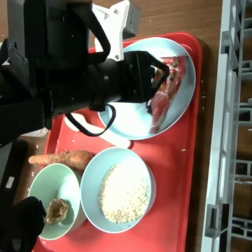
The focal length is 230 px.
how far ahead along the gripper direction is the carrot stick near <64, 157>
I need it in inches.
Roughly 10.5 in.

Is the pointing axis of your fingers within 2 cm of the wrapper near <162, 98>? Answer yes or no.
no

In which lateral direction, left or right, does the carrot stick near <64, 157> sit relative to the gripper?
Left, judging by the image.

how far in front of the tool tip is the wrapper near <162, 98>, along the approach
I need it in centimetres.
Around 26.8 cm to go.

